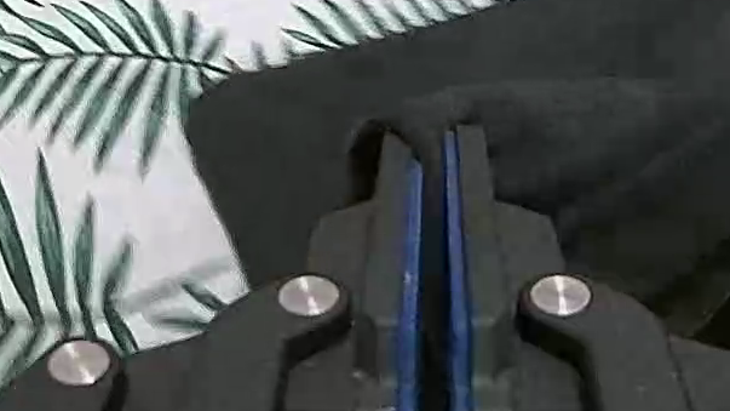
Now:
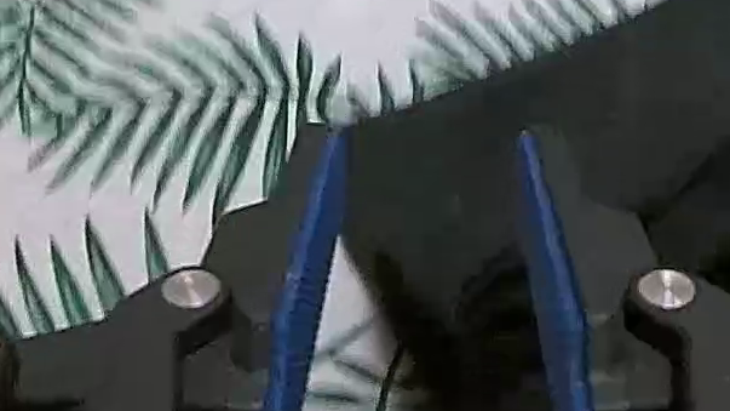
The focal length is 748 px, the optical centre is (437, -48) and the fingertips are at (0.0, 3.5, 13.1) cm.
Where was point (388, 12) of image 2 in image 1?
out of view
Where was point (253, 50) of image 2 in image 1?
[146, 19]
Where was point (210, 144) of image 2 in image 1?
[100, 97]
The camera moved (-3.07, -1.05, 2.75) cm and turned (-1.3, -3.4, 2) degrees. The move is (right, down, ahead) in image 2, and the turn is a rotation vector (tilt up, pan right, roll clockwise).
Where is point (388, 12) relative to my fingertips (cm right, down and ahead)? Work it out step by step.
Same point in image 1: out of view, so can't triangulate
Estimated depth ≈ 27.4 cm
Right of the camera = (x - centre x) × depth / focal length = (388 - 437) × 27.4 / 748 = -1.8 cm
Down from the camera = (y - centre y) × depth / focal length = (12 - (-48)) × 27.4 / 748 = 2.2 cm
From the fingertips = (right, down, depth) - fingertips = (-1.8, 2.2, 27.4) - (0.0, 3.5, 13.1) = (-1.8, -1.3, 14.3) cm
Between the fingers? no
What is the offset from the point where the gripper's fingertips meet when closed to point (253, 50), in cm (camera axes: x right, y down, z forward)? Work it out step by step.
Same point in image 1: (146, 19)
Lens distortion: too large to triangulate
Estimated depth ≈ 24.7 cm
Right of the camera = (x - centre x) × depth / focal length = (253 - 437) × 24.7 / 748 = -6.1 cm
Down from the camera = (y - centre y) × depth / focal length = (50 - (-48)) × 24.7 / 748 = 3.2 cm
From the fingertips = (right, down, depth) - fingertips = (-6.1, 3.2, 24.7) - (0.0, 3.5, 13.1) = (-6.1, -0.3, 11.6) cm
Between the fingers? no
